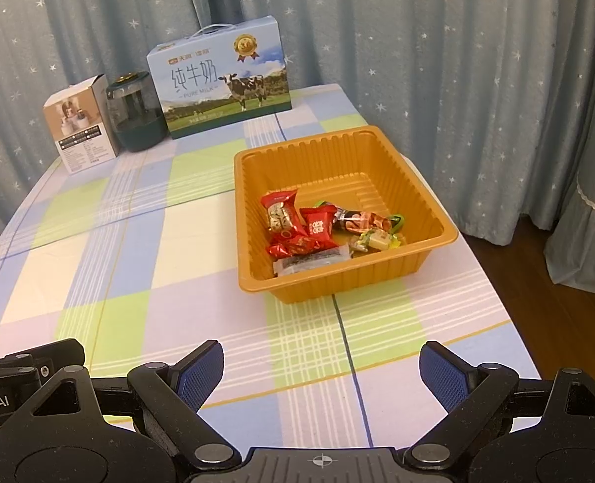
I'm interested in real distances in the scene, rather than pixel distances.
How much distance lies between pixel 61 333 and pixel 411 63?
102.4 centimetres

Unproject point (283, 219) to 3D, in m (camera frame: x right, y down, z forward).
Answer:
(-0.016, -0.025, 0.429)

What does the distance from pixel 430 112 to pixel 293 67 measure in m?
0.49

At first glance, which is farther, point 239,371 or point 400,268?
point 400,268

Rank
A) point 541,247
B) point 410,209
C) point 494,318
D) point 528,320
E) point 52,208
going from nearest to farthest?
point 494,318 → point 410,209 → point 52,208 → point 528,320 → point 541,247

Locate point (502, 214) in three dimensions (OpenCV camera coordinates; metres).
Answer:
(0.786, -0.112, 1.273)

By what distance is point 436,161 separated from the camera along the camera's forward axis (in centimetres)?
125.4

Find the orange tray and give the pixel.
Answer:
(348, 282)

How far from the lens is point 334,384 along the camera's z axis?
1.039 ft

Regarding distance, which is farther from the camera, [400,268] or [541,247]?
[541,247]

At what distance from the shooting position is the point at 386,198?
0.49 m

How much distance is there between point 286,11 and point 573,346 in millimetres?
1389

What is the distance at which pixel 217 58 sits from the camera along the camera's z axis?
67.9 cm

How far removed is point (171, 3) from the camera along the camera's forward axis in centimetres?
69.9

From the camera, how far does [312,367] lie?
0.33m

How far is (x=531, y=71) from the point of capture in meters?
0.90

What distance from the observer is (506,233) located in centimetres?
131.2

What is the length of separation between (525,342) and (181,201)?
1146 millimetres
